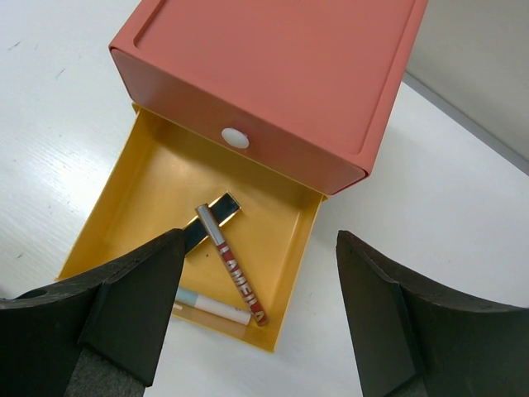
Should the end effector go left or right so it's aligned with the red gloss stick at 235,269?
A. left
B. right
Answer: A. left
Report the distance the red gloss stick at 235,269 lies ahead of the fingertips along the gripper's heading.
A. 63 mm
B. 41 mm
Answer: A. 63 mm
